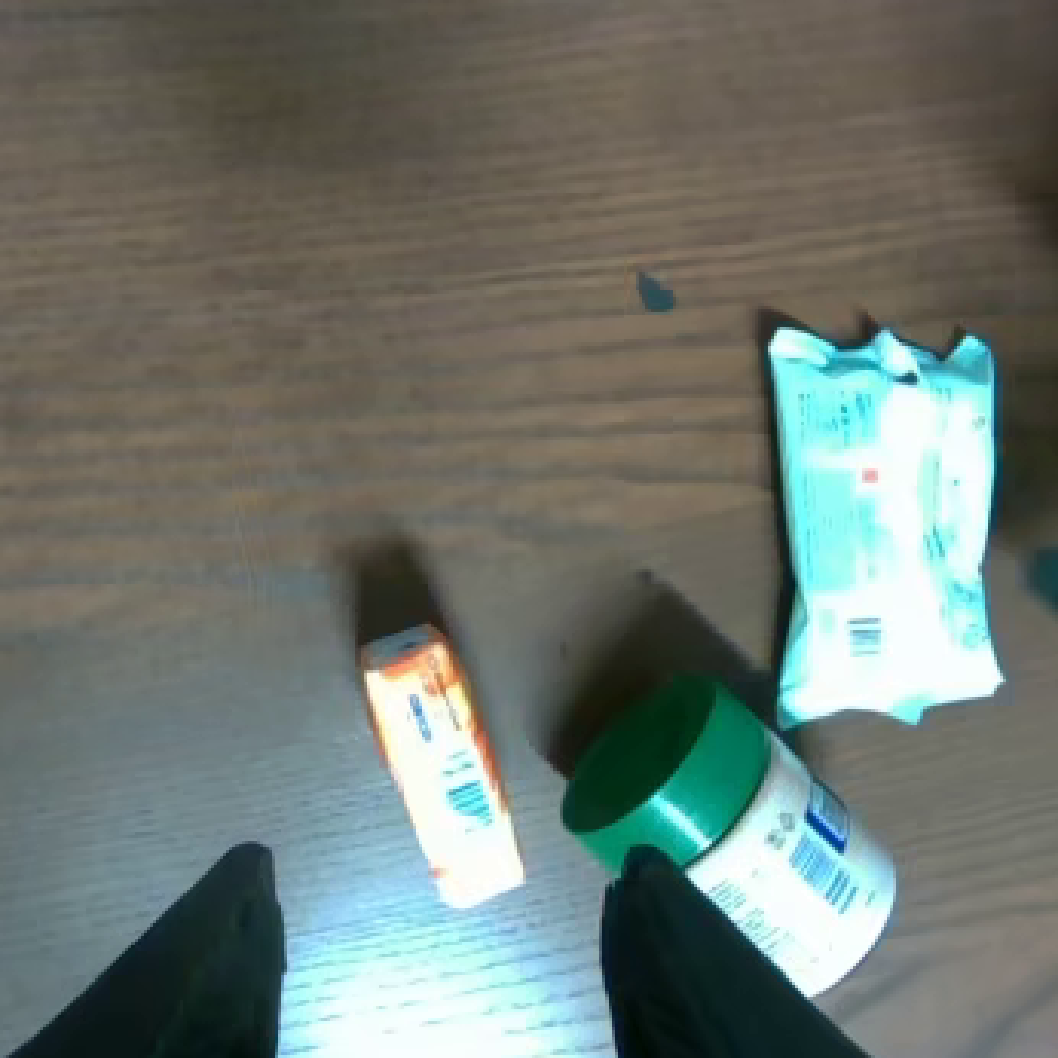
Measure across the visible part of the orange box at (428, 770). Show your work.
Physical size ≈ 2.8 cm
Endpoints: (395, 783), (490, 748)
Size in pixels = √((490 − 395)² + (783 − 748)²) = 101 px
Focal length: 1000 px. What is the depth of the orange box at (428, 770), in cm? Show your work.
Distance = focal length × physical size / size in pixels = 1000 × 2.8 / 101 = 27.7 cm
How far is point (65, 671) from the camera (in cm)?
31.4
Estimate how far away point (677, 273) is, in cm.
34.0
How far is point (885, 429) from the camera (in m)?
0.328
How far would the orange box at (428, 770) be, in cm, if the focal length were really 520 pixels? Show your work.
Distance = focal length × physical size / size in pixels = 520 × 2.8 / 101 = 14.4 cm
